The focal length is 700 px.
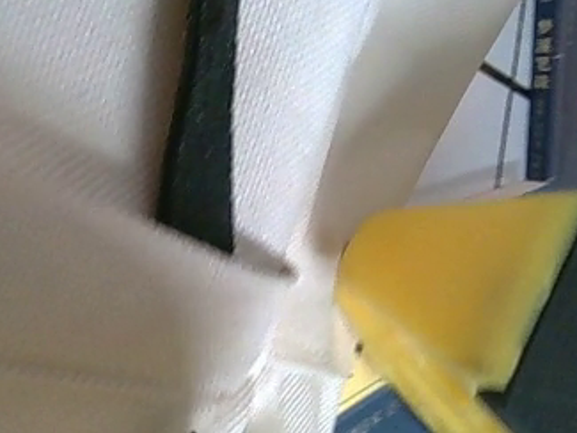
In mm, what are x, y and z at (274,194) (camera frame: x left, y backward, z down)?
(2, -109, -3)

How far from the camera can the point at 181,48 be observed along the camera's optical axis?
3.61 inches

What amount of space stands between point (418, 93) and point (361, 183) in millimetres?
25

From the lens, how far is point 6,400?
0.082 meters

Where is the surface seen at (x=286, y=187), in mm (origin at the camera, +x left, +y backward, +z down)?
(1, -111, -5)

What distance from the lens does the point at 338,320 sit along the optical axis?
149 mm

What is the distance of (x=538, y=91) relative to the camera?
29.5 cm

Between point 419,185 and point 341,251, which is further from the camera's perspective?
point 419,185

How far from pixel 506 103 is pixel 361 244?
164 mm

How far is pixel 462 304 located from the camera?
112 mm

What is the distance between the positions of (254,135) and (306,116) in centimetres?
1.1

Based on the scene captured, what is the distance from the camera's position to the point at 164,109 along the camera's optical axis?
92 millimetres

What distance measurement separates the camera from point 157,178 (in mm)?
93

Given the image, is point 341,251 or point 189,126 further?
point 341,251

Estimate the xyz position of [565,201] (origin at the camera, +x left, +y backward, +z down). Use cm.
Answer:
(-4.0, -11.1, -0.2)

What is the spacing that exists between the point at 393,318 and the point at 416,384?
2.8cm

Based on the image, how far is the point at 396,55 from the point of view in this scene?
148 mm

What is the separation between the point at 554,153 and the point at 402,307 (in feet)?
0.700

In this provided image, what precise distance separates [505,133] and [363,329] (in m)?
0.159

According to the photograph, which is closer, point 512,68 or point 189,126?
point 189,126

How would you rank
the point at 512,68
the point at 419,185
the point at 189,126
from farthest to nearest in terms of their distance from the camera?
the point at 512,68
the point at 419,185
the point at 189,126

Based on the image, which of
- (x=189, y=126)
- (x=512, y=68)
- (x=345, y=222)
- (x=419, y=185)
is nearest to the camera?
(x=189, y=126)

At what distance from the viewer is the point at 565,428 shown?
0.336ft
